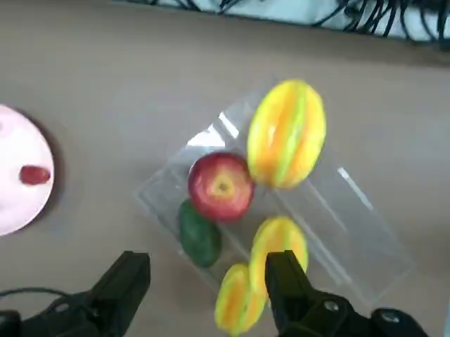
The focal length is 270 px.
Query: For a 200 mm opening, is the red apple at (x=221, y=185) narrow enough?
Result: Yep
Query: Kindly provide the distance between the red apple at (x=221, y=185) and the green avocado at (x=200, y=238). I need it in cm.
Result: 11.4 cm
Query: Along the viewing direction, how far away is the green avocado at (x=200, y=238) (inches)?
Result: 14.5 in
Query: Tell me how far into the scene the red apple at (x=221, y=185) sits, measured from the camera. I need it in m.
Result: 0.287 m
